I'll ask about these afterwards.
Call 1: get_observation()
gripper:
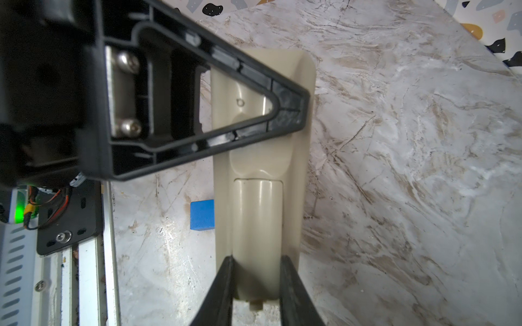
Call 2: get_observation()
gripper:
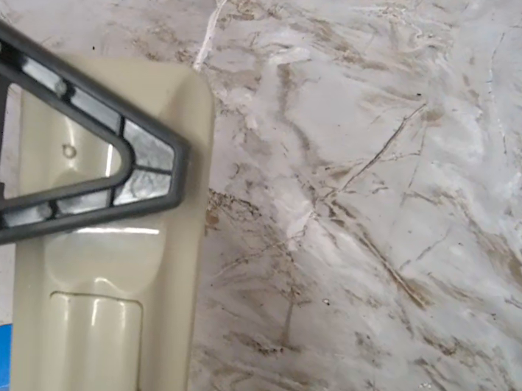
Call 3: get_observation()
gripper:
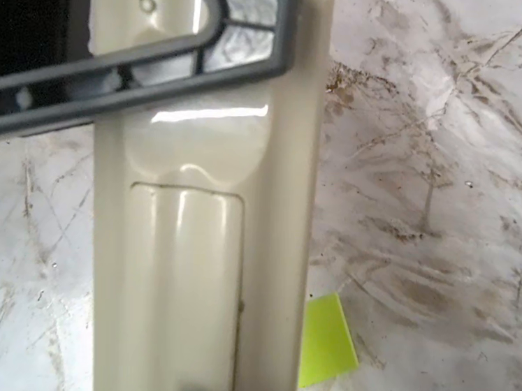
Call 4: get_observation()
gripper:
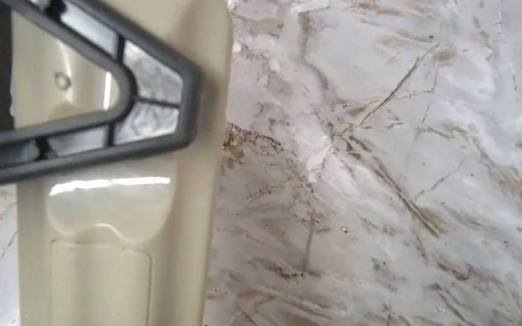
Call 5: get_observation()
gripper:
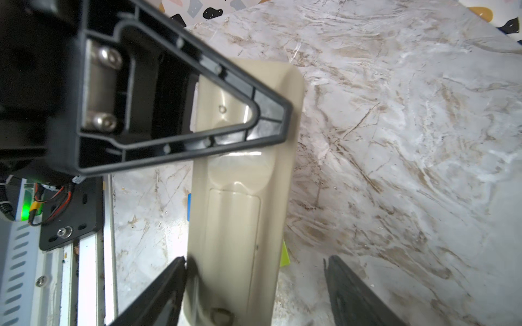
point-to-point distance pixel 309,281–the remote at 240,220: 16.8 centimetres
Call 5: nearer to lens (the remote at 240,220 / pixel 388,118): the remote at 240,220
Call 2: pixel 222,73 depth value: 36.2 centimetres
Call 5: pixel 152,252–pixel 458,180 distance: 39.2 centimetres
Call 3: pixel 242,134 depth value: 9.4 centimetres
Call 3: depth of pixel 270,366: 10.2 centimetres
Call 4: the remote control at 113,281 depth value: 8.2 centimetres
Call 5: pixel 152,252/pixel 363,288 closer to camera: pixel 363,288
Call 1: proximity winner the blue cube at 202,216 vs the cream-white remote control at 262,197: the cream-white remote control
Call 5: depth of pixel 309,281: 20.0 centimetres
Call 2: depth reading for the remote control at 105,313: 11.9 centimetres
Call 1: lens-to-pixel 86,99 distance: 6.5 centimetres
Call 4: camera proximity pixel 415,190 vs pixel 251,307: pixel 251,307
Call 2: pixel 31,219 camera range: 11.5 centimetres
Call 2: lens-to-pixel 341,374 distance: 27.0 centimetres
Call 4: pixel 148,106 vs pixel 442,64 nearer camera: pixel 148,106
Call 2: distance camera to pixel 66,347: 11.6 centimetres
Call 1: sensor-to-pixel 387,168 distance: 26.8 centimetres
